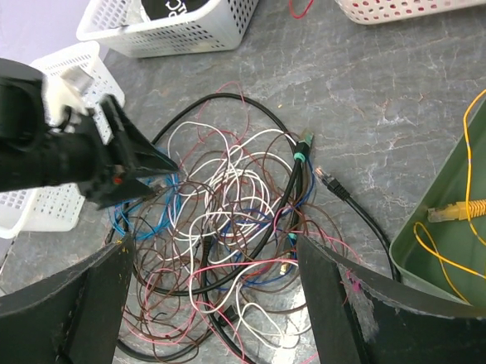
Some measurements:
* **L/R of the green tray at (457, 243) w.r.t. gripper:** right
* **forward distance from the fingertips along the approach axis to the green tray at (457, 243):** 60 millimetres
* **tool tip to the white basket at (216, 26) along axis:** 377 millimetres
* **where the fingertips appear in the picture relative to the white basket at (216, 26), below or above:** below
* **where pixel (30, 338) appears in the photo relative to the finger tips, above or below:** below
